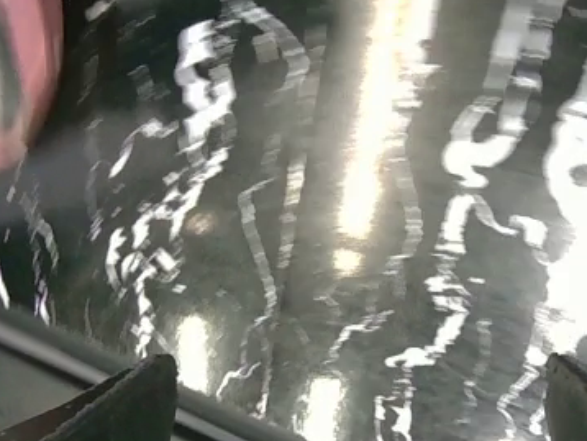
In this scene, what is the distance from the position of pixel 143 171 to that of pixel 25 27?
8.4 centimetres

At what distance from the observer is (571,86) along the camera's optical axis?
22.8 centimetres

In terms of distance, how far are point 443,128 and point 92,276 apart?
0.753 feet

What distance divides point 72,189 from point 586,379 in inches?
12.31

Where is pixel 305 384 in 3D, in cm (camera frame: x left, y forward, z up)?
(-0.7, 33.6, -8.7)

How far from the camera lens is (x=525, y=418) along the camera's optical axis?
0.278 meters

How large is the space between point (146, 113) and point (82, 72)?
0.041m

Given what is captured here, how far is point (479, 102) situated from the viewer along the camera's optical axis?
247mm

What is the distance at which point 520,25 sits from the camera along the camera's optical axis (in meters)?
0.231

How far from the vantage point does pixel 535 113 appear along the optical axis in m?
0.237

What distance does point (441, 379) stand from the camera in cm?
29.3

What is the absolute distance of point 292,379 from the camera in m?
0.338

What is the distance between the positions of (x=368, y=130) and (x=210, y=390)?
0.609 ft

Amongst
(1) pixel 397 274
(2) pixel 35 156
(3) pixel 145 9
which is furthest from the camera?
(2) pixel 35 156

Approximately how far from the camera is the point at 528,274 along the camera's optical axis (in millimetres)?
257

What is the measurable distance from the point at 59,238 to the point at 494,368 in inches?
10.12

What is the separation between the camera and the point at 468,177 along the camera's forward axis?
258 mm

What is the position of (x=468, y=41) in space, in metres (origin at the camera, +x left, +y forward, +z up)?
(-0.066, 0.242, 0.067)

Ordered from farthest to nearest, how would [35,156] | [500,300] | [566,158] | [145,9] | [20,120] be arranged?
1. [35,156]
2. [20,120]
3. [145,9]
4. [500,300]
5. [566,158]

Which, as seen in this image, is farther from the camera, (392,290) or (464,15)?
(392,290)

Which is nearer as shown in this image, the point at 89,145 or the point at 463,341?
the point at 463,341

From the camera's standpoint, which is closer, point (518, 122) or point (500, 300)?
point (518, 122)

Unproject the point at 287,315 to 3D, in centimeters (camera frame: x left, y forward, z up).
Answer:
(0.2, 32.6, -4.8)
